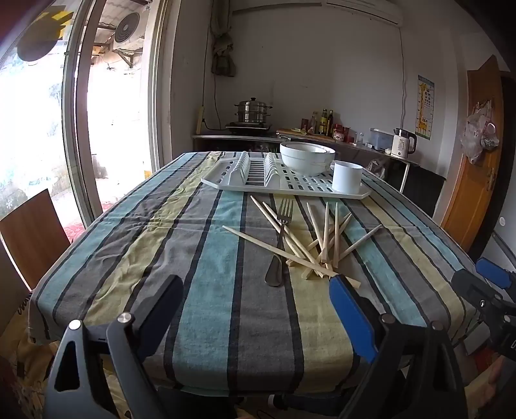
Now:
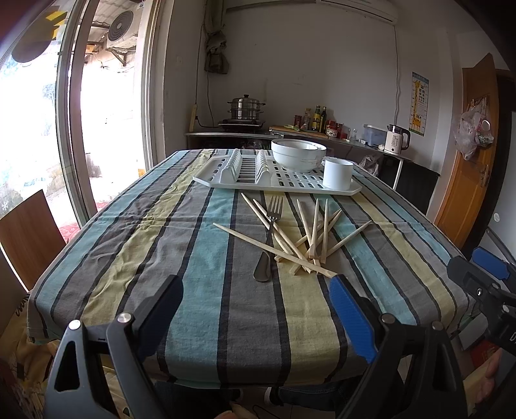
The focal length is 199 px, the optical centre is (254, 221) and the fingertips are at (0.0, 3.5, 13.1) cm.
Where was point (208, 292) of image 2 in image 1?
[218, 296]
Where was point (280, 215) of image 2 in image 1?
[290, 218]
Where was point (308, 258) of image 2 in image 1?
[320, 262]
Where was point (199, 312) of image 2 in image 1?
[209, 317]
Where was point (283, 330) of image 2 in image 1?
[296, 336]
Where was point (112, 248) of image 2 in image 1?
[117, 249]
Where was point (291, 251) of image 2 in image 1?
[303, 255]
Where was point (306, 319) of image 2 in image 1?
[319, 325]
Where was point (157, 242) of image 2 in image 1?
[165, 244]
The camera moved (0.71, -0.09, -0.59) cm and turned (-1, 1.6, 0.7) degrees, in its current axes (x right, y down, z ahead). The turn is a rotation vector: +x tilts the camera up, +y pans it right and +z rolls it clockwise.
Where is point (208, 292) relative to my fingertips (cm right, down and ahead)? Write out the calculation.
Match in image 1: (218, 296)
Lens distortion: small
With the camera's turn undone = (218, 296) rotated by (1, -1.6, -0.7) degrees = (213, 293)
Shift in x = 213 − 208 = 5 px, too small to triangulate
Estimated depth ≈ 18.4 cm
Right of the camera ≈ -4.6 cm
Down from the camera ≈ 7.0 cm
From the fingertips = (right, down, depth) − fingertips = (-4.6, 7.0, 18.4) − (0.0, 3.5, 13.1) = (-4.6, 3.5, 5.3) cm
If I closed now, would that point be between the fingertips? no
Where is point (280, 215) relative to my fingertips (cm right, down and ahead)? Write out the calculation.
Match in image 1: (290, 218)
Lens distortion: small
With the camera's turn undone = (290, 218) rotated by (1, -1.6, -0.7) degrees = (284, 214)
Shift in x = 284 − 280 = 4 px, too small to triangulate
Estimated depth ≈ 31.6 cm
Right of the camera = (x − centre x) × depth ÷ focal length = (280 − 254) × 31.6 ÷ 199 = 4.1 cm
Down from the camera = (y − centre y) × depth ÷ focal length = (215 − 221) × 31.6 ÷ 199 = -1.0 cm
From the fingertips = (right, down, depth) − fingertips = (4.1, -1.0, 31.6) − (0.0, 3.5, 13.1) = (4.1, -4.5, 18.5) cm
If I closed now, would that point be between the fingertips? no
